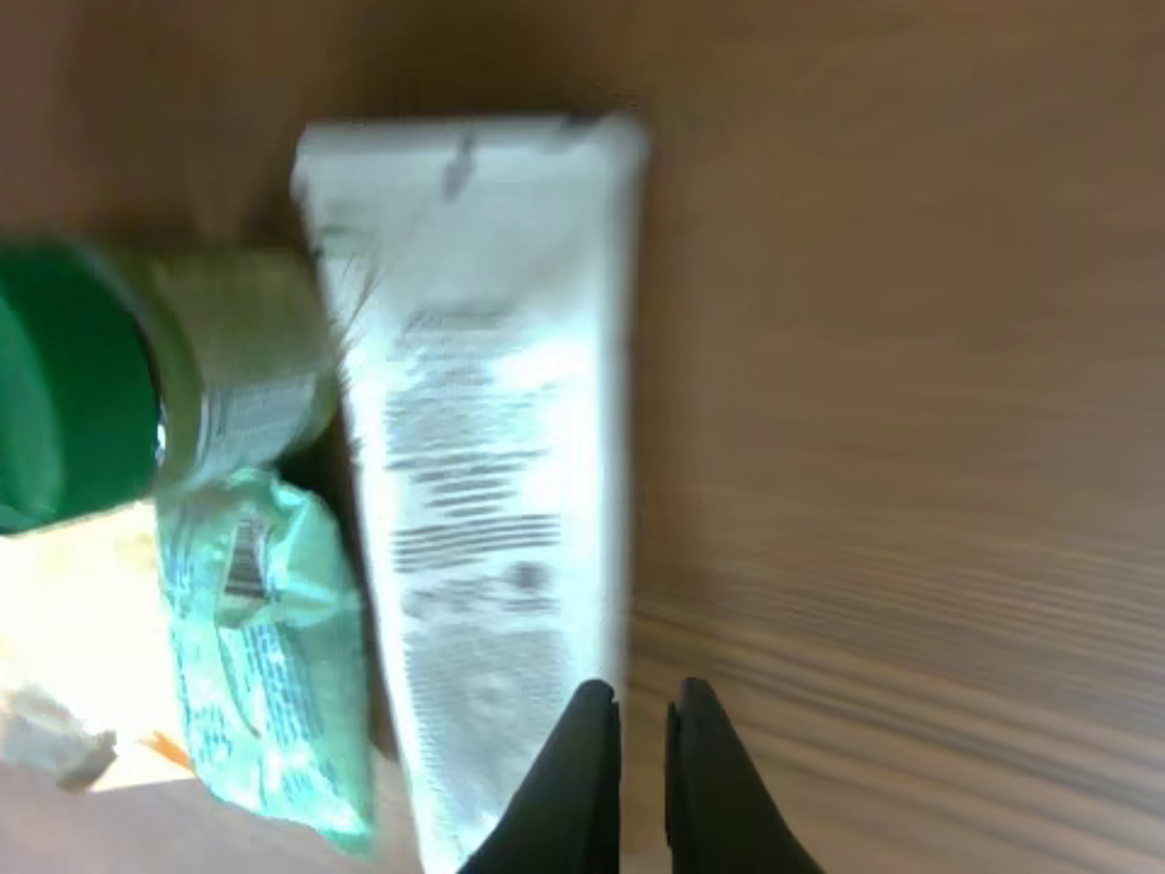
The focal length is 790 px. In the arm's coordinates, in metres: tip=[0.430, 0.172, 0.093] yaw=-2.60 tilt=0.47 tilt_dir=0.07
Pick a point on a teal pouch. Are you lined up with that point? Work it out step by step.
Teal pouch: at (263, 596)
Where the gripper would land: (810, 501)
Gap right in the image ≈ -0.146 m
Gap up in the image ≈ -0.039 m
Image right, in the arm's axes = (cos(yaw), sin(yaw)) = (cos(-2.60), sin(-2.60)) = (-0.857, -0.516)
Image up, in the arm's axes = (-sin(yaw), cos(yaw)) = (0.516, -0.857)
Move = gap right × image right + gap up × image up = -0.146 × (-0.857, -0.516) + (-0.039) × (0.516, -0.857) = (0.105, 0.109) m
Goal = tip + move = (0.430, 0.172) + (0.105, 0.109) = (0.535, 0.281) m
Distance to move = √(0.105² + 0.109²) = 0.151 m
Lined up (within 0.02 m)? 0.151 ≥ 0.02, so no
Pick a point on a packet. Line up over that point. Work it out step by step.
Packet: at (469, 214)
Where the gripper would land: (810, 501)
Gap right in the image ≈ -0.073 m
Gap up in the image ≈ 0.064 m
Image right, in the arm's axes = (cos(yaw), sin(yaw)) = (cos(-2.60), sin(-2.60)) = (-0.857, -0.516)
Image up, in the arm's axes = (-sin(yaw), cos(yaw)) = (0.516, -0.857)
Move = gap right × image right + gap up × image up = -0.073 × (-0.857, -0.516) + 0.064 × (0.516, -0.857) = (0.096, -0.017) m
Goal = tip + move = (0.430, 0.172) + (0.096, -0.017) = (0.526, 0.155) m
Distance to move = √(0.096² + (-0.017)²) = 0.097 m
Lined up before moving (within 0.02 m)? 0.097 ≥ 0.02, so no
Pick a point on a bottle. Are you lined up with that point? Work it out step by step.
Bottle: at (108, 375)
Where the gripper would land: (810, 501)
Gap right in the image ≈ -0.135 m
Gap up in the image ≈ 0.030 m
Image right, in the arm's axes = (cos(yaw), sin(yaw)) = (cos(-2.60), sin(-2.60)) = (-0.857, -0.516)
Image up, in the arm's axes = (-sin(yaw), cos(yaw)) = (0.516, -0.857)
Move = gap right × image right + gap up × image up = -0.135 × (-0.857, -0.516) + 0.030 × (0.516, -0.857) = (0.131, 0.044) m
Goal = tip + move = (0.430, 0.172) + (0.131, 0.044) = (0.561, 0.216) m
Distance to move = √(0.131² + 0.044²) = 0.138 m
Lined up (within 0.02 m)? 0.138 ≥ 0.02, so no
